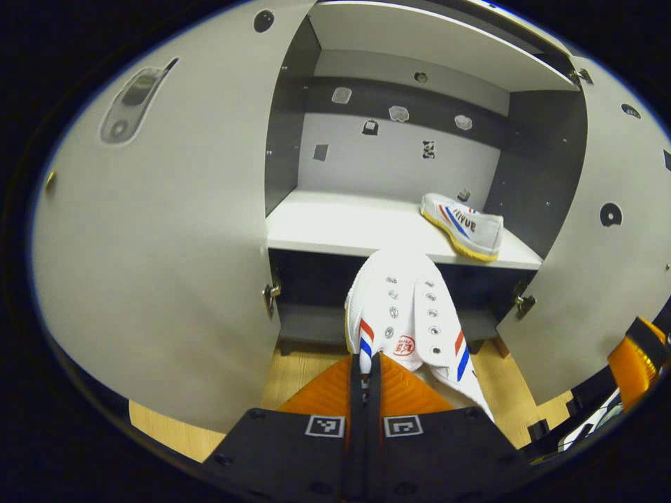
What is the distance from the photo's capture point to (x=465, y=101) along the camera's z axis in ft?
1.081

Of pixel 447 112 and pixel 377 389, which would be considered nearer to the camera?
pixel 377 389

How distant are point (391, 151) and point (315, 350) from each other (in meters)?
0.526

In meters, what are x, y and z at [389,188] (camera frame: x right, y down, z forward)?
(0.127, -0.172, 0.507)

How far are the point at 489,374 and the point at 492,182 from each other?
560 mm

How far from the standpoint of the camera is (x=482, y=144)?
15.50 inches

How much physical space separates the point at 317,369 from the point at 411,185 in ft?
1.702

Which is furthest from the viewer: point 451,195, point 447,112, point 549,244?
point 451,195

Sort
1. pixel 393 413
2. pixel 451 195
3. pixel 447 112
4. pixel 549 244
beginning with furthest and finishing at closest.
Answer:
pixel 451 195 → pixel 447 112 → pixel 549 244 → pixel 393 413

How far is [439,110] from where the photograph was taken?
0.359m

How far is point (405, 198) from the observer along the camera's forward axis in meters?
0.519

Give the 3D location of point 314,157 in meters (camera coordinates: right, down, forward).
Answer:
(-0.053, -0.239, 0.463)

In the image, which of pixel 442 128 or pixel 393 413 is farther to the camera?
pixel 442 128

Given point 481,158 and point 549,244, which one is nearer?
point 549,244

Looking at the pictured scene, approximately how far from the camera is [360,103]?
1.215ft

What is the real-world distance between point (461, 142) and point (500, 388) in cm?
68.3

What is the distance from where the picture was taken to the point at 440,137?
0.404 metres

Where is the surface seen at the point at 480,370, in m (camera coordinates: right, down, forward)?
(0.336, 0.328, 0.379)

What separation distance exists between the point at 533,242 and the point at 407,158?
1.122 feet

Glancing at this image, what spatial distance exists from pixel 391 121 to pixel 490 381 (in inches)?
28.35

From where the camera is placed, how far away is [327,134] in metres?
0.424

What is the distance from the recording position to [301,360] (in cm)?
42.2

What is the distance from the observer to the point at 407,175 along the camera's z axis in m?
0.477
